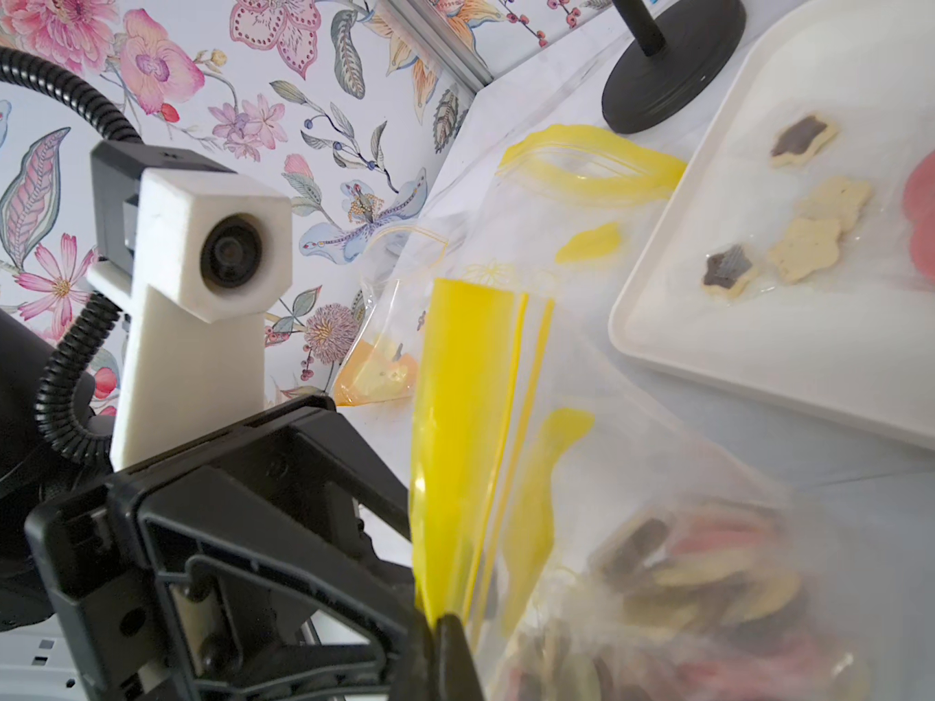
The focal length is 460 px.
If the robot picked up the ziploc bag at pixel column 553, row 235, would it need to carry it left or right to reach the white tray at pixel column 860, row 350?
Right.
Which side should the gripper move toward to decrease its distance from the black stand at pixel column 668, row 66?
Right.
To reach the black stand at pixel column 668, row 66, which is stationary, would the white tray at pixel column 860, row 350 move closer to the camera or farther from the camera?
Farther.
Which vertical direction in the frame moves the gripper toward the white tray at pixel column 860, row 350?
Up.
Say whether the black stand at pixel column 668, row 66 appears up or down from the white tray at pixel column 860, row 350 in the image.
Up.
